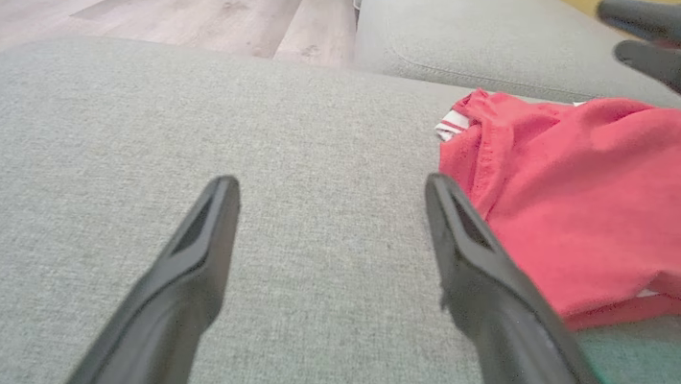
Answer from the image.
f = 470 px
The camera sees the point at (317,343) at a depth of 19.1 centimetres.
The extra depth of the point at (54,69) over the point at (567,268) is 15.5 centimetres.
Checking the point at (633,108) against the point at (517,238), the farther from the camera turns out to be the point at (633,108).
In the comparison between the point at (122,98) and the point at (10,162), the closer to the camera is the point at (10,162).
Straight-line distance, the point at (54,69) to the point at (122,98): 8.6 centimetres.
